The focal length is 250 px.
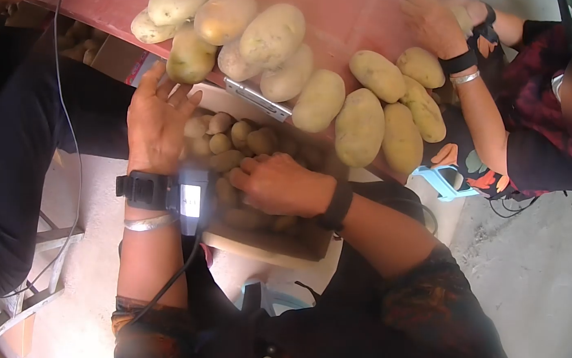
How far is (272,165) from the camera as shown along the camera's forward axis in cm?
31.2

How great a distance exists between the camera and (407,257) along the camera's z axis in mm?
279

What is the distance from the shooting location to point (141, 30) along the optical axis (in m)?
0.253

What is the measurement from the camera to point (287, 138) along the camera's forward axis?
0.648m

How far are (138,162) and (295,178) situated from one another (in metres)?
0.173

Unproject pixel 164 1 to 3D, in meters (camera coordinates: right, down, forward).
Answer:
(-0.141, -0.211, 0.218)

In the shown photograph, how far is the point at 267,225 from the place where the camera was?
1.960 feet

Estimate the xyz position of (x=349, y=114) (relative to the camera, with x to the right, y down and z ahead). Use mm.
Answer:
(83, -82, 310)

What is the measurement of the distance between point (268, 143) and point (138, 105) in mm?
366

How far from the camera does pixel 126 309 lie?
205 mm

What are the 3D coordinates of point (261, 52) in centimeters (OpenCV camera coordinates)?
(-2.5, -13.8, 24.7)

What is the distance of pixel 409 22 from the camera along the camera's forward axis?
0.988ft

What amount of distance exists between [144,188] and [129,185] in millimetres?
18

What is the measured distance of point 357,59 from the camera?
32.2 cm

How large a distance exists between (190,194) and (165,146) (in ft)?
0.177

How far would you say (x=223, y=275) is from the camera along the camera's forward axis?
0.707 m
